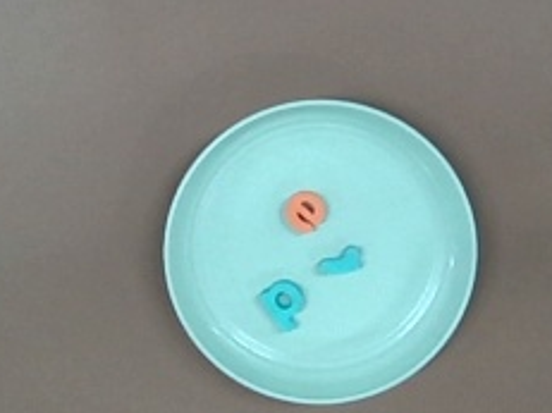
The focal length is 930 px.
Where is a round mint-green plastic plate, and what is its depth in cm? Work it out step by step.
Location: (371, 325)
Edges: (166, 251), (476, 251)
Span in the image = 476 − 166 = 310 px
Actual span ≈ 19.8 cm
Depth = focal length × actual span ÷ span in the image = 930 × 19.8 ÷ 310 = 59.4 cm
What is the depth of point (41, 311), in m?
0.617
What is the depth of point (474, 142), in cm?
60.0
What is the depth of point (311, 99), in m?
0.597
